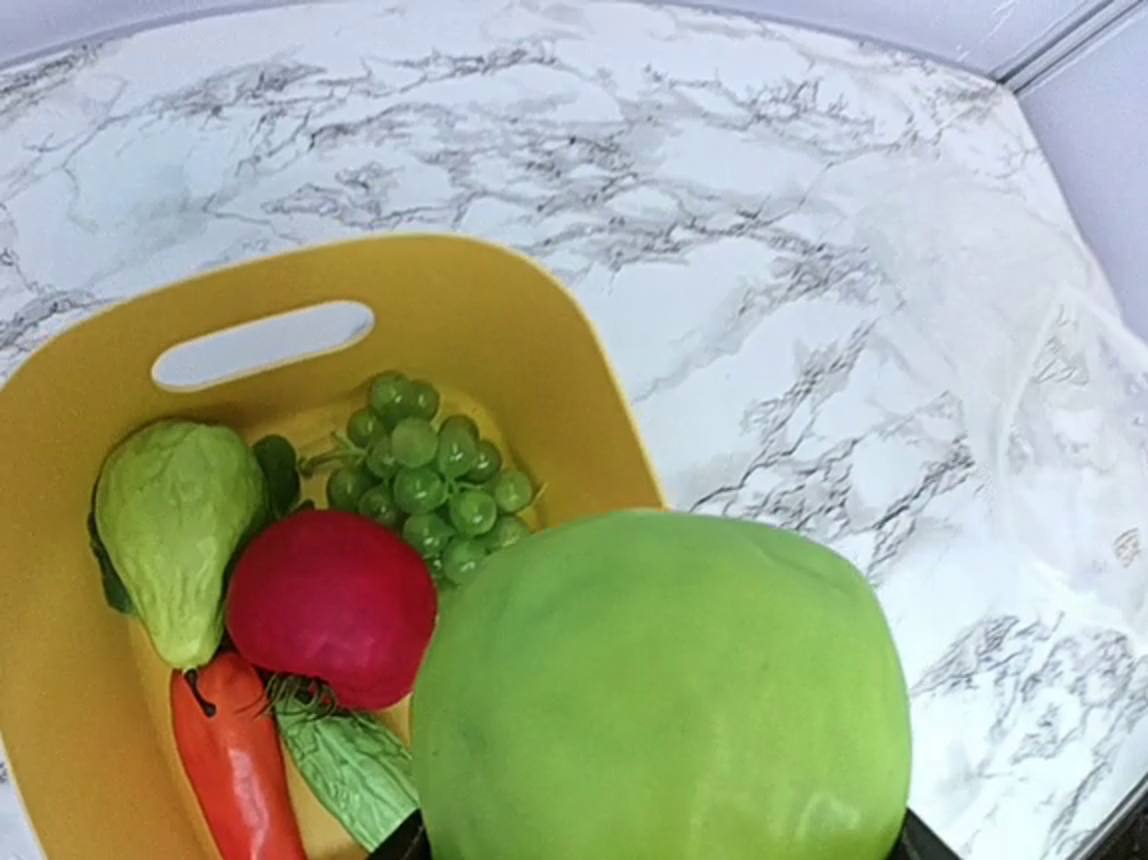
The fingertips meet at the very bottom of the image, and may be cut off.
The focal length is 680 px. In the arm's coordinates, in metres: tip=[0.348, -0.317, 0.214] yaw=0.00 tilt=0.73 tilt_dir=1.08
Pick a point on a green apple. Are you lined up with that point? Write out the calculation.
Green apple: pixel (661, 741)
Spot straight below the gripper: (659, 844)
Offset right in the image ~ -0.010 m
Offset up in the image ~ 0.021 m
Image right, in the arm's axes = (cos(yaw), sin(yaw)) = (cos(0.00), sin(0.00)) = (1.000, 0.000)
Image up, in the arm's axes = (-sin(yaw), cos(yaw)) = (0.000, 1.000)
Move = offset right * image right + offset up * image up = -0.010 * (1.000, 0.000) + 0.021 * (0.000, 1.000) = (-0.010, 0.021) m
New position = tip + move = (0.348, -0.317) + (-0.010, 0.021) = (0.338, -0.296) m
Length of the move = sqrt((-0.010)**2 + 0.021**2) = 0.023 m
Lined up (within 0.02 m)? 0.023 >= 0.02, so no
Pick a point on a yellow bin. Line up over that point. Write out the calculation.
Yellow bin: pixel (503, 323)
Spot straight below the gripper: (659, 844)
Offset right in the image ~ -0.006 m
Offset up in the image ~ 0.140 m
Image right, in the arm's axes = (cos(yaw), sin(yaw)) = (cos(0.00), sin(0.00)) = (1.000, 0.000)
Image up, in the arm's axes = (-sin(yaw), cos(yaw)) = (0.000, 1.000)
Move = offset right * image right + offset up * image up = -0.006 * (1.000, 0.000) + 0.140 * (0.000, 1.000) = (-0.006, 0.140) m
New position = tip + move = (0.348, -0.317) + (-0.006, 0.140) = (0.342, -0.177) m
Length of the move = sqrt((-0.006)**2 + 0.140**2) = 0.140 m
Lined up before moving (within 0.02 m)? 0.140 >= 0.02, so no
